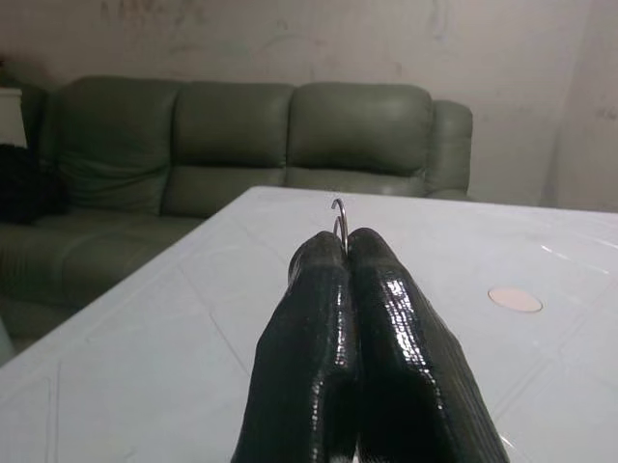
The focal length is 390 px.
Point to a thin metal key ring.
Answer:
(339, 217)

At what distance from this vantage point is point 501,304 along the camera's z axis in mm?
371

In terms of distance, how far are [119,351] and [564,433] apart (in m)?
0.284

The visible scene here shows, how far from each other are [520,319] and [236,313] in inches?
9.79

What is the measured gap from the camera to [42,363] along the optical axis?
0.259 meters

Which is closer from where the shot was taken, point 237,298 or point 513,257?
point 237,298

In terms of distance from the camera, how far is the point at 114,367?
25.8cm

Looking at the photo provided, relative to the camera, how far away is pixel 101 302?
33.9cm

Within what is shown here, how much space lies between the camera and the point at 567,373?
0.902 ft

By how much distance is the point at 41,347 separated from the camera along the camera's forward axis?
0.902 feet

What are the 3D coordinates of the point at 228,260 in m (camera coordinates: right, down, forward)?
(-0.090, 0.039, 0.438)

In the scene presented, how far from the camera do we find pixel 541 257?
496 mm

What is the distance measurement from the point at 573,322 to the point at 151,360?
34.8cm

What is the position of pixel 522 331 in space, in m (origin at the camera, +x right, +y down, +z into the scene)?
(0.179, 0.088, 0.328)

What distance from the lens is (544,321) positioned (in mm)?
344

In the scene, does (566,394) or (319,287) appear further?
(566,394)

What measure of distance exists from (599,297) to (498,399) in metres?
0.228
